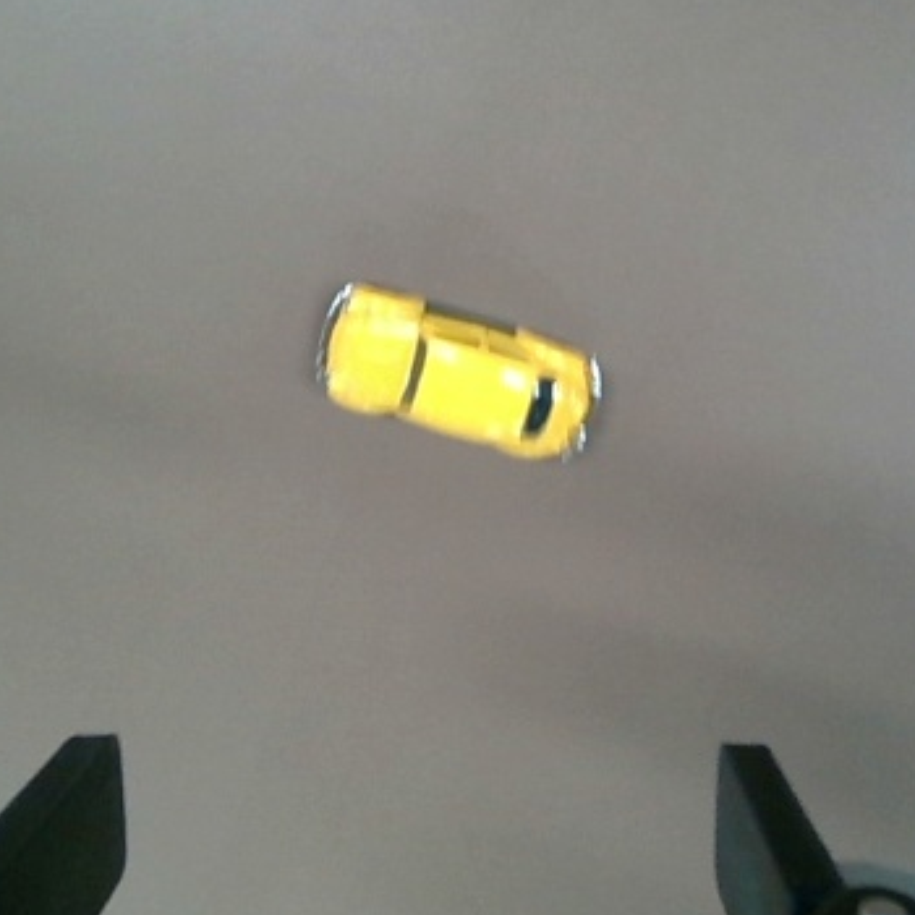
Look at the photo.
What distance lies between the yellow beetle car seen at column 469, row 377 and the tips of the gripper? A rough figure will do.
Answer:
approximately 9 in
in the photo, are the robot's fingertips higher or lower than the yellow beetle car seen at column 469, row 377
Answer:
lower
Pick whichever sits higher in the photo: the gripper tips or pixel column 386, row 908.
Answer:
the gripper tips
